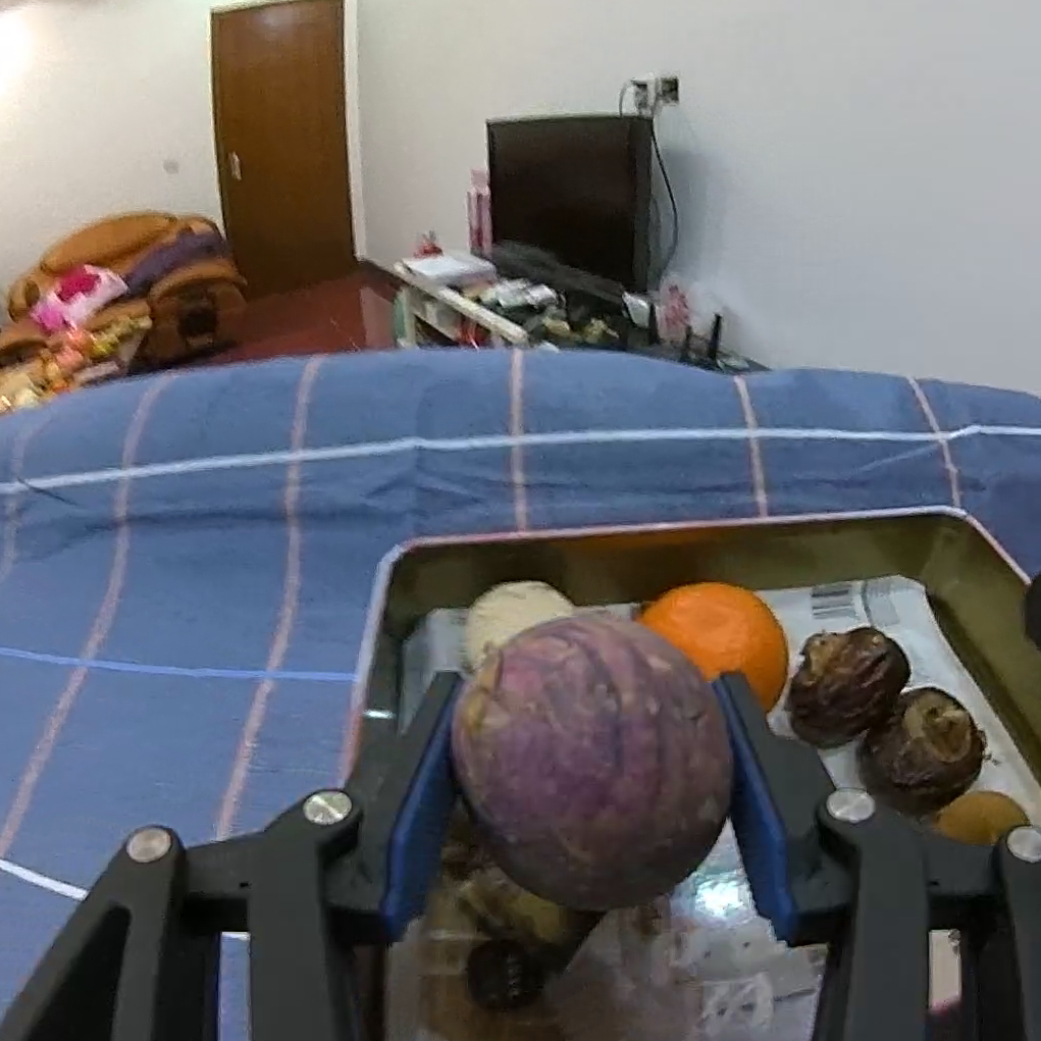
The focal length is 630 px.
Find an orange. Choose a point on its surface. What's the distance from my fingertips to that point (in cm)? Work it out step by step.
Where the fingertips would meet: pixel (586, 693), depth ≈ 13.1 cm
Orange: pixel (721, 626), depth ≈ 16.7 cm
Ahead = object depth - fingertip depth = 16.7 - 13.1 = 3.6 cm
Right of the fingertips ≈ 3.7 cm
Down from the fingertips ≈ -0.9 cm
Straight-line distance = √(ahead² + right² + down²) = √(3.6² + 3.7² + (-0.9)²) = 5.2 cm
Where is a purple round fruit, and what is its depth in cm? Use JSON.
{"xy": [591, 741], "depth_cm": 8.1}
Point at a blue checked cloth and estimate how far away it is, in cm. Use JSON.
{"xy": [138, 571], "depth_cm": 21.5}
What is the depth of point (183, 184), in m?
2.831
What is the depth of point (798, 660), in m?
0.202
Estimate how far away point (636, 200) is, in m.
1.302
